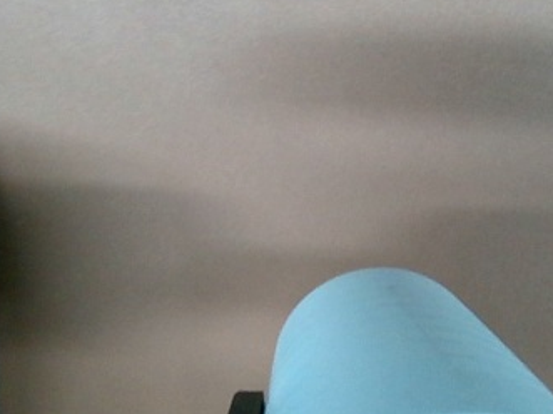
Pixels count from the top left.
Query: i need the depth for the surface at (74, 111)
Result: 274 millimeters
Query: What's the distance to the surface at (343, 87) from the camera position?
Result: 263 millimeters
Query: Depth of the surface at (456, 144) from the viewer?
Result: 266 millimeters
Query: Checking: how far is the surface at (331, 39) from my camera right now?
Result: 258 millimeters
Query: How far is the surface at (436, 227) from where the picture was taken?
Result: 277 millimeters
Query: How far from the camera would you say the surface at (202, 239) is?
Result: 286 millimeters
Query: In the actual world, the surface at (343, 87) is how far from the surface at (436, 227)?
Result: 73 millimeters
